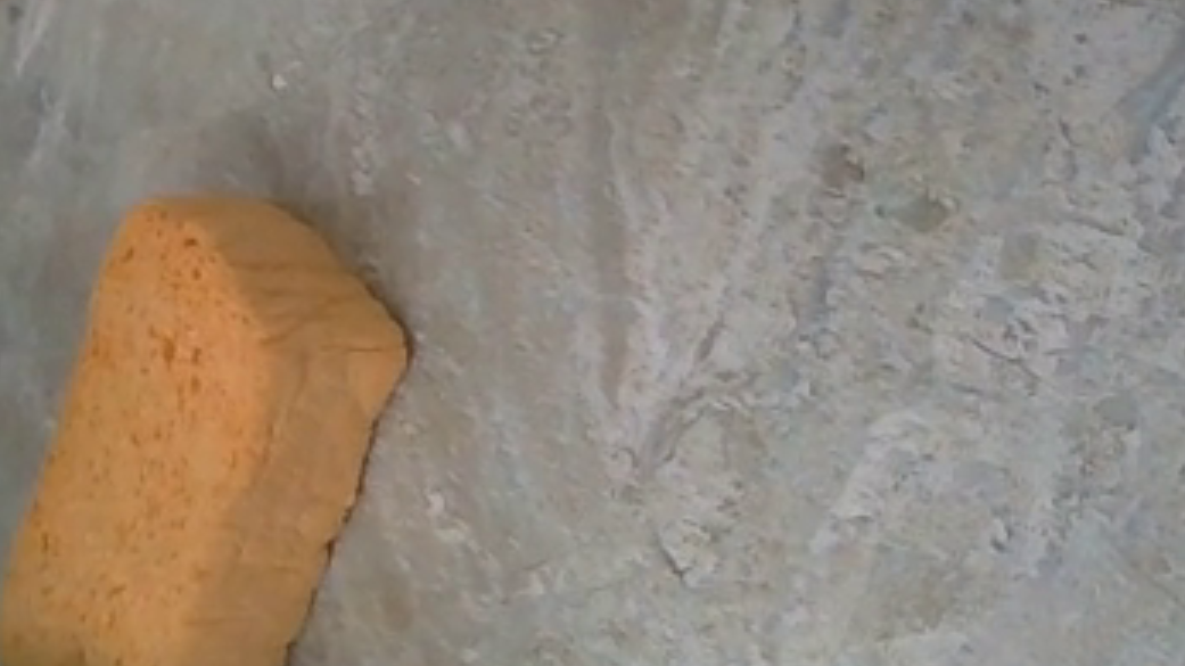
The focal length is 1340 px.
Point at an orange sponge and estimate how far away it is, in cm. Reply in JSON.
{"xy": [240, 363], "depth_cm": 21.9}
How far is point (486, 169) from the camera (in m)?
0.225
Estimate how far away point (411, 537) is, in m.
0.239
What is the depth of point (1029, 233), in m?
0.170
